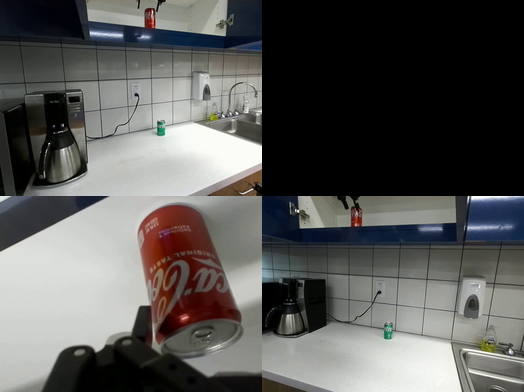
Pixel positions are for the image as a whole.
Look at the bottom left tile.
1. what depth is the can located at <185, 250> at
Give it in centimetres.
17.8 cm.
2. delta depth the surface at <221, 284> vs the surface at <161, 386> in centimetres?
8.3 cm.
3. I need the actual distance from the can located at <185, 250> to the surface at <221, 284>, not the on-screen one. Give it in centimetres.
3.3 cm.
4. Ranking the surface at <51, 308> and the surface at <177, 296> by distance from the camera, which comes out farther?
The surface at <51, 308>.
